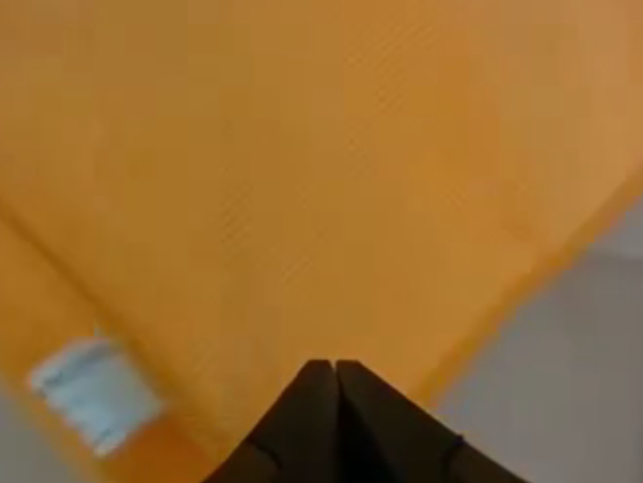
Q: What's the actual width across the small white label @ (x=88, y=382)?
A: About 0.9 inches.
Q: How far off is the small white label @ (x=88, y=382) from whoever took this picture?
A: Somewhere near 5.2 inches.
